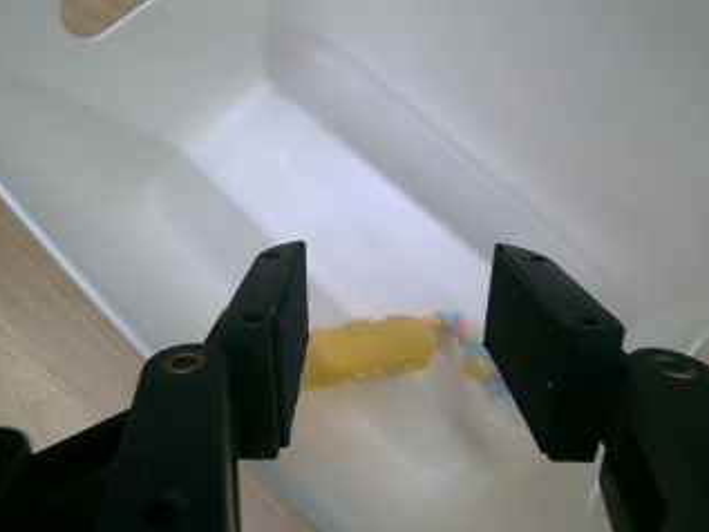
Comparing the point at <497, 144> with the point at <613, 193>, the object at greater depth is the point at <497, 144>.
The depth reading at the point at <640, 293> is 0.259 m.
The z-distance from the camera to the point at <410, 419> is 0.245 m.
